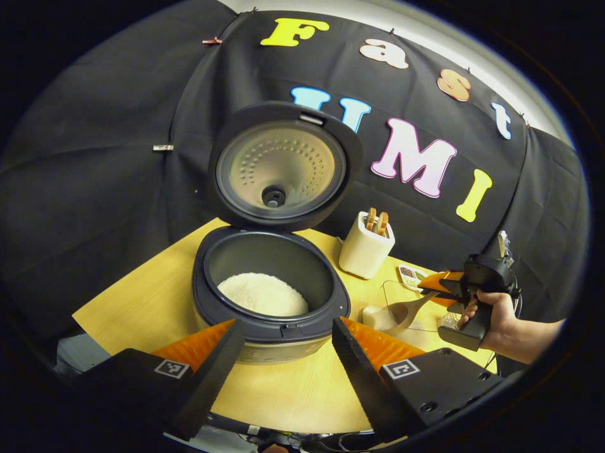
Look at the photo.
Input: closer one? the spot at pixel 300,303 / the spot at pixel 367,191
Output: The closer one is the spot at pixel 300,303.
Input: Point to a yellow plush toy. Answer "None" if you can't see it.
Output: None
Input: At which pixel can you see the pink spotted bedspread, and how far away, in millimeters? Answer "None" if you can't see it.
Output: None
Input: Say the depth of the rice cooker. A rough figure will do. Answer "None" if you can't see it.
Output: Around 338 millimetres.
Input: Who is nearer to the camera, the spot at pixel 173,264 or the spot at pixel 384,258?
Output: The closer one is the spot at pixel 173,264.
